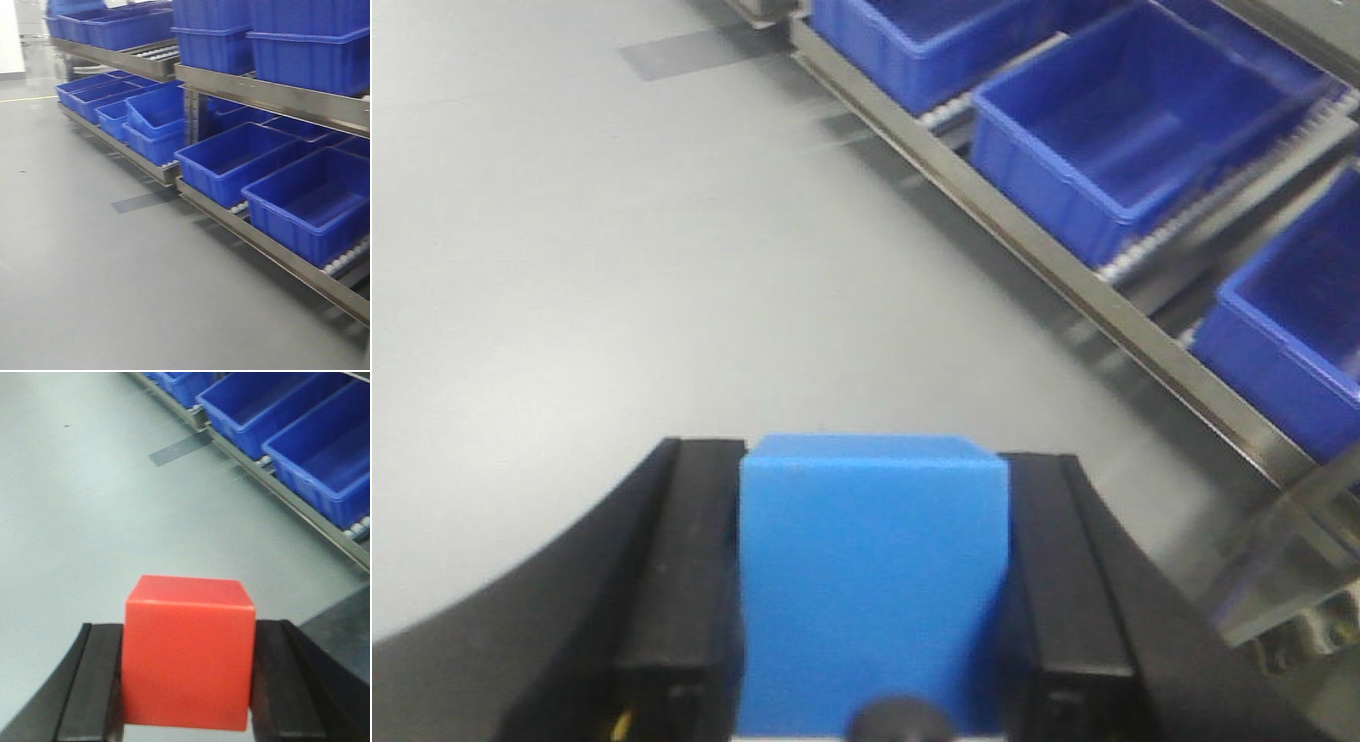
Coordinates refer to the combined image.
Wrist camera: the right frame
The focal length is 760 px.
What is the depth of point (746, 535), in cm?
10.5
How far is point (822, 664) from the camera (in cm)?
10.9
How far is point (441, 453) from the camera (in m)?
1.236
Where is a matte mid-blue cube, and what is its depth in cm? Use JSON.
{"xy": [874, 603], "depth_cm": 10.7}
